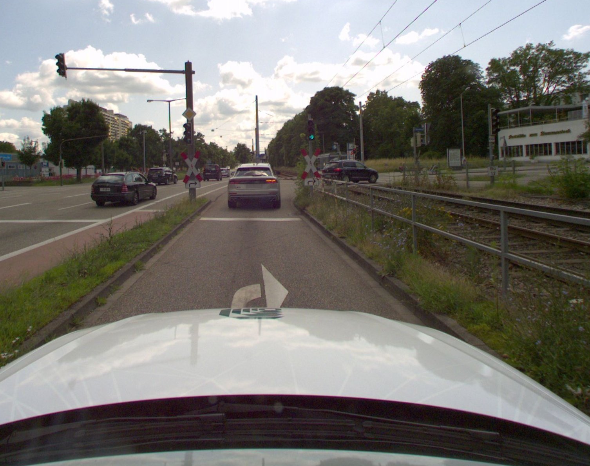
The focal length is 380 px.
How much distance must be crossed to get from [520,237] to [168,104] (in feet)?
147

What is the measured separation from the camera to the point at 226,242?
7.90m

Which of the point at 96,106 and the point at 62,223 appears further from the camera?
the point at 96,106

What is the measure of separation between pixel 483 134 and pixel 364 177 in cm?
4104

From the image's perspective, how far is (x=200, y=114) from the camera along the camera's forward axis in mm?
14137

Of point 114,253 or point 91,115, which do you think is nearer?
point 114,253

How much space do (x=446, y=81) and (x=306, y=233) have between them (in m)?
61.5

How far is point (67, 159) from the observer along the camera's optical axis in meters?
47.7

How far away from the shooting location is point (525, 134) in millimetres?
53404

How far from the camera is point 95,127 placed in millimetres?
48303

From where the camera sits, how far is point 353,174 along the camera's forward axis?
25.8 metres

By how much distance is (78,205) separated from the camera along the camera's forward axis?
51.1ft

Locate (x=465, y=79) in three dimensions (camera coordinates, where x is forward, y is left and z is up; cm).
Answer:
(5980, -2594, 2354)

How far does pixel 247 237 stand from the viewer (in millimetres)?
8462

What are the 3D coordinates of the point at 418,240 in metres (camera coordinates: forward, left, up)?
(6.52, -1.91, -0.08)

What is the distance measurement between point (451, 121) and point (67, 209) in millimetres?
60595

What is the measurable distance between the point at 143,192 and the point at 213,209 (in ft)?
15.5

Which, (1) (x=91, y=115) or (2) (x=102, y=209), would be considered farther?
(1) (x=91, y=115)

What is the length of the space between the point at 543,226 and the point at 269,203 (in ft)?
26.6

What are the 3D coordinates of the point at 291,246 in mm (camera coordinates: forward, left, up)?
(7671, 139, -233)

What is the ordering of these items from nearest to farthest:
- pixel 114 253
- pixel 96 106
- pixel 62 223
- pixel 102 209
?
pixel 114 253, pixel 62 223, pixel 102 209, pixel 96 106

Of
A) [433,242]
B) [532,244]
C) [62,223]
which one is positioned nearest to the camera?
[433,242]

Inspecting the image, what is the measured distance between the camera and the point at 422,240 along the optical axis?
21.5 feet
